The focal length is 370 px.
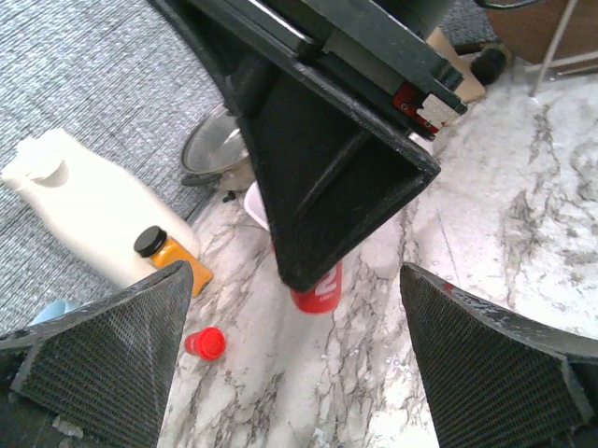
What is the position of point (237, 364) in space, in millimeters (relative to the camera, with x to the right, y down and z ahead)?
(-67, 153, 401)

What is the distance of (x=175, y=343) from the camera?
13.1 cm

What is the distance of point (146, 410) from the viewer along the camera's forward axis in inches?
4.21

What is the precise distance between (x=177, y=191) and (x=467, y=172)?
0.505 meters

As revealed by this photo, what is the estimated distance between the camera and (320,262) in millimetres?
143

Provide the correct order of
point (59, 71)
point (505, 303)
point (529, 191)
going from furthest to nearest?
point (59, 71) > point (529, 191) > point (505, 303)

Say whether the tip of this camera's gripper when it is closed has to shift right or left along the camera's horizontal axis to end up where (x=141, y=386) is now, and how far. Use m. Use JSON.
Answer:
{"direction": "left", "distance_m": 0.039}

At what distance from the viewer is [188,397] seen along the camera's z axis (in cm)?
40.3

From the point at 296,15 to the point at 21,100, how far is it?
0.566 metres

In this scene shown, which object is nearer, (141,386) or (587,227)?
(141,386)

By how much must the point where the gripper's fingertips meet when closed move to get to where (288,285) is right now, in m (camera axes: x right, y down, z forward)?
(0.002, 0.007, 0.002)

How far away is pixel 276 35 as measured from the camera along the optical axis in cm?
9.9

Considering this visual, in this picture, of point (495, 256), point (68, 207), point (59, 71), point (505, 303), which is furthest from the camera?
point (59, 71)

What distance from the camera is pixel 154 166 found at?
661mm

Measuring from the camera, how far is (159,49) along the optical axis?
64.3 cm

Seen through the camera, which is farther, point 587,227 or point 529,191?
point 529,191

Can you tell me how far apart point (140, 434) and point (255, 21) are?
120 mm

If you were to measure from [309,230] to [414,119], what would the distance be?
0.176 ft

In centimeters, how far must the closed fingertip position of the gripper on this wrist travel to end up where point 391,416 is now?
21.6

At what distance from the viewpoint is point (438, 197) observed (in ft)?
1.384

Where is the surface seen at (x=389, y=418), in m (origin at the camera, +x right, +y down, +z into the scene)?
(0.074, 0.157, 0.295)

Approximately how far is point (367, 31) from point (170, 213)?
491 mm

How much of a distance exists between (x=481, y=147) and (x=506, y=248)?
153 millimetres

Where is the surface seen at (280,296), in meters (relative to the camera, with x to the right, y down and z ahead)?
(-0.021, 0.085, 0.437)

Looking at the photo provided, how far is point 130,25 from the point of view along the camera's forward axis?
60.0 centimetres

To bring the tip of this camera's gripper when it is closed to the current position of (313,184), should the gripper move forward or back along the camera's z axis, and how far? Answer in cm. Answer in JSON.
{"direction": "back", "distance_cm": 2.0}
